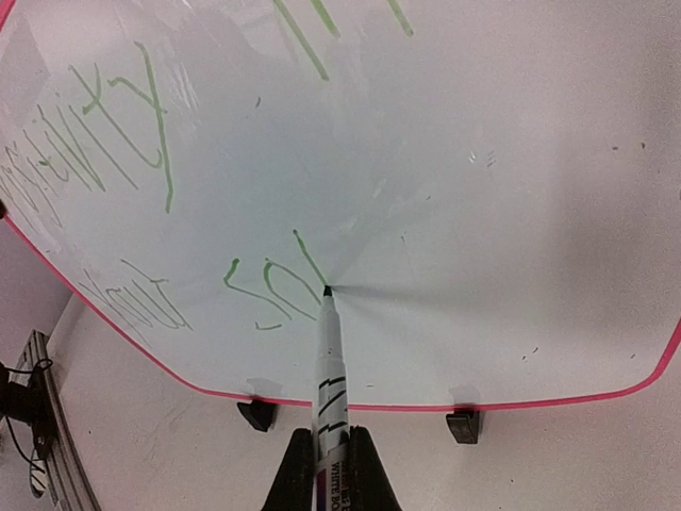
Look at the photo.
- Estimate how far from the lens pixel (88,185) is. In cm, please. Round it. Answer in JSON.
- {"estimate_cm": 13}
- Work out whether pixel (103,272) or the white marker at (328,362) is the more distant one. Answer in JSON.
- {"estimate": "pixel (103,272)"}
- If you stretched a string from the white marker at (328,362) straight to pixel (579,253), how long would it be? In cm, please. Round it. Answer in JSON.
- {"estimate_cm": 9}
- Estimate depth: pixel (168,126). In cm, please. Round it. Answer in JSON.
- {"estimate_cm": 10}
- Out of pixel (583,190) and pixel (136,276), which one is the farther away? Answer in JSON.
- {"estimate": "pixel (136,276)"}
- Any idea how far pixel (168,126) is from pixel (621,379)? In cm, please. Round it. Answer in JSON.
- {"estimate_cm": 23}
- How far does pixel (579,253) lie from the point of view of this shot? In cm, please. Round it. Answer in JSON.
- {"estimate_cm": 10}
- How much is the distance from pixel (88,185) to pixel (103,272)? In cm, please. Round it. Answer in JSON.
- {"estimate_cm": 7}
